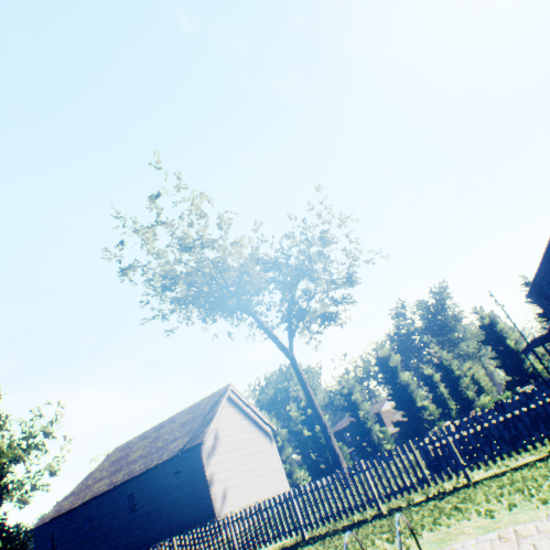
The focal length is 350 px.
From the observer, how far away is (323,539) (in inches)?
374

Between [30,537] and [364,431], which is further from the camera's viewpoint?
[364,431]

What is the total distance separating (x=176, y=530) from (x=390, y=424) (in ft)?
166

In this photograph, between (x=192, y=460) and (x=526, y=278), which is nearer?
(x=192, y=460)

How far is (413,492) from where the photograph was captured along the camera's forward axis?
10660 millimetres

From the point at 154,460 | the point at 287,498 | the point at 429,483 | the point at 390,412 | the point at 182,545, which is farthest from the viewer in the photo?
the point at 390,412

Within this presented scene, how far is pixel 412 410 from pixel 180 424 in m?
22.7

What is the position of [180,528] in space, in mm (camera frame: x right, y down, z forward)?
(-6554, 17679, 24779)

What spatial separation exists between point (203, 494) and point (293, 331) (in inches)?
506

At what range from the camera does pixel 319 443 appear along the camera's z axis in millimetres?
39344

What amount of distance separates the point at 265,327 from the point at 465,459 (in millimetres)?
17257

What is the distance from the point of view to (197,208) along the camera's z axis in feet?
77.3

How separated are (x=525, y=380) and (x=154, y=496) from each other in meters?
33.5

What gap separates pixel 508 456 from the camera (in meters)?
9.03

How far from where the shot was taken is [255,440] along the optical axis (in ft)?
103

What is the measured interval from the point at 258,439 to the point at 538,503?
2893 centimetres

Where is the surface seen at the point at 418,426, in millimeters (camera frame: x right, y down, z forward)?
(14574, 15329, 35461)

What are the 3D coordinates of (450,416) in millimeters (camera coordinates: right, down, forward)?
(26068, 20966, 51794)

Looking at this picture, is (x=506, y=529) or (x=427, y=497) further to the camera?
(x=427, y=497)

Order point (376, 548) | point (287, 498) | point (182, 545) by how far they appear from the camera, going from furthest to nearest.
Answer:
point (182, 545)
point (287, 498)
point (376, 548)

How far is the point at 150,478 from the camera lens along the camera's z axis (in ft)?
89.3

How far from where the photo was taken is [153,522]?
26.0 metres

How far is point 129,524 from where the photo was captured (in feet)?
88.8
